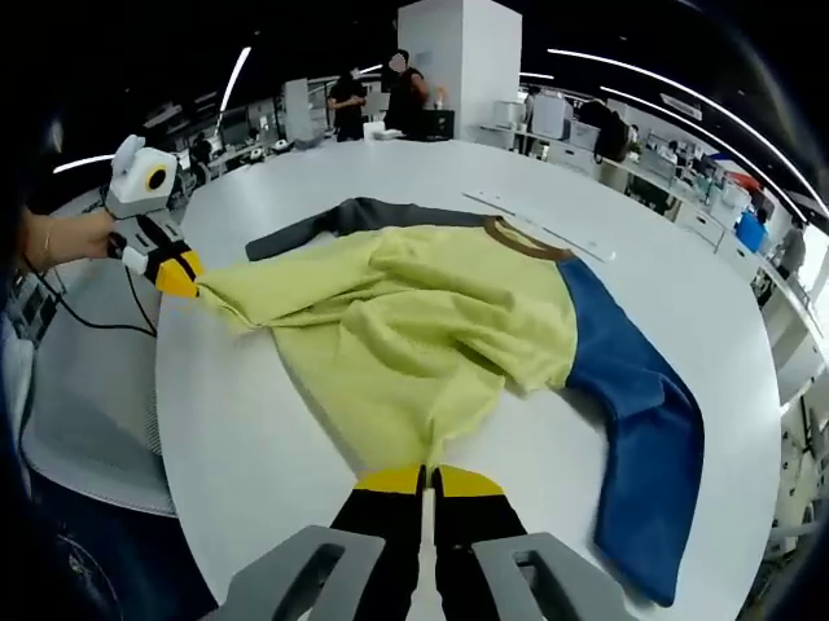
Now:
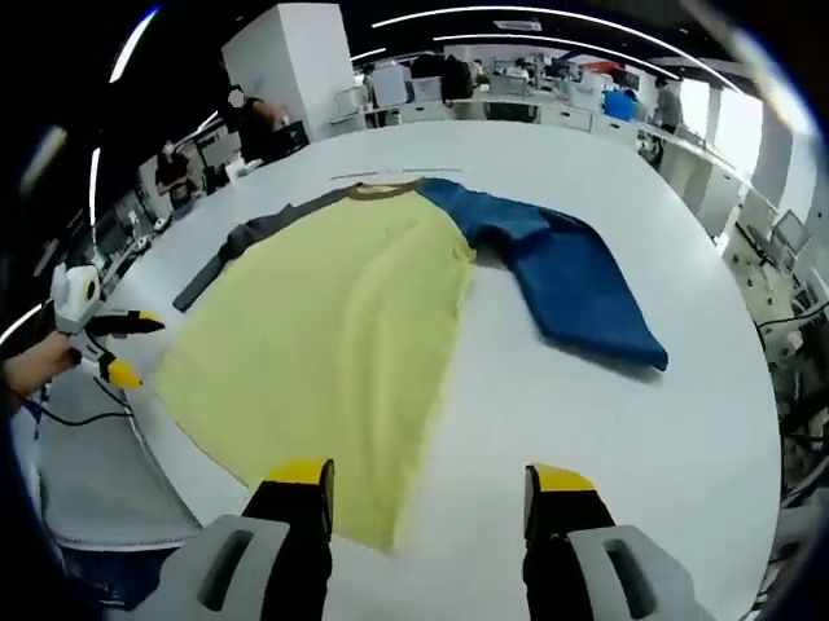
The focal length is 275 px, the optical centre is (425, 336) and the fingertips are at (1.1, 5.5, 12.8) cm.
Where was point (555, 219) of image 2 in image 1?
[671, 392]
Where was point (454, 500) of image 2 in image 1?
out of view
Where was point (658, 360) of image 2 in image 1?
[663, 602]
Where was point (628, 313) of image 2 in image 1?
[670, 545]
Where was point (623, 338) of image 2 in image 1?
[650, 570]
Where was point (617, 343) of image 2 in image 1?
[642, 575]
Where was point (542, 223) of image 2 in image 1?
[657, 397]
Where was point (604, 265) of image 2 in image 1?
[688, 475]
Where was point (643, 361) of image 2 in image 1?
[649, 599]
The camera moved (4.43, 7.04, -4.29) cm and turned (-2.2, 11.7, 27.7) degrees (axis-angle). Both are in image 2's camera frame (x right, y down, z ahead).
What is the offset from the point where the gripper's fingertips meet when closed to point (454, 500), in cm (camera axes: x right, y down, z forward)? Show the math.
Same point in image 1: out of view, so can't triangulate
Depth ≈ 13.4 cm
Right of the camera ≈ 1.6 cm
Down from the camera ≈ 9.2 cm
From the fingertips = (right, down, depth) − fingertips = (1.6, 9.2, 13.4) − (1.1, 5.5, 12.8) = (0.5, 3.7, 0.6) cm
Between the fingers? no
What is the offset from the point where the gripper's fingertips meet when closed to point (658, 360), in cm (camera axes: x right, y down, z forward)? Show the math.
Same point in image 1: (663, 602)
Lens distortion: too large to triangulate
Depth ≈ 14.5 cm
Right of the camera ≈ 16.9 cm
Down from the camera ≈ 1.7 cm
From the fingertips = (right, down, depth) − fingertips = (16.9, 1.7, 14.5) − (1.1, 5.5, 12.8) = (15.8, -3.8, 1.7) cm
Between the fingers? no
